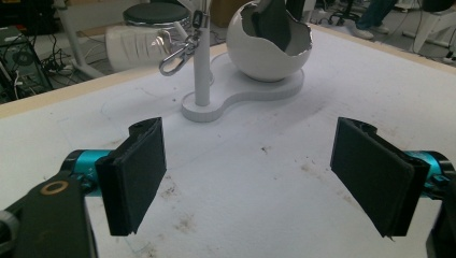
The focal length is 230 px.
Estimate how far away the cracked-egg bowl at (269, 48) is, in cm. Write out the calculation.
Real span ≈ 12.6 cm
Opposite edges: (228, 31), (308, 58)
Span in the image = √((308 − 228)² + (58 − 31)²) = 84 px
Distance from the camera = focal length × real span / span in the image = 230 × 12.6 / 84 = 34.5 cm
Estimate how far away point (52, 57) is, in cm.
163.7
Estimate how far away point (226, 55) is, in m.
0.46
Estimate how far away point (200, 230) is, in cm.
20.2
